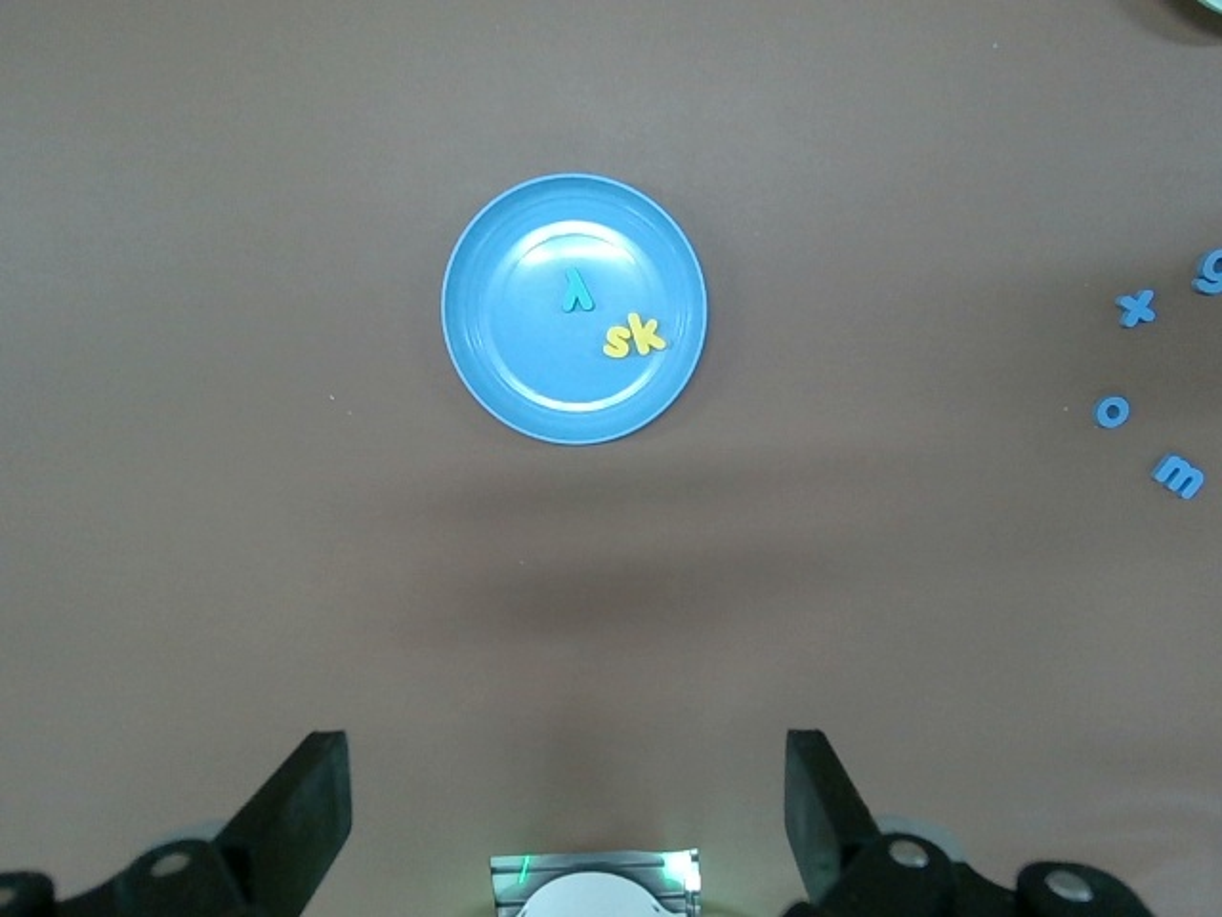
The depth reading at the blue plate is 22.1 inches.
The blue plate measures 7.7 inches across.
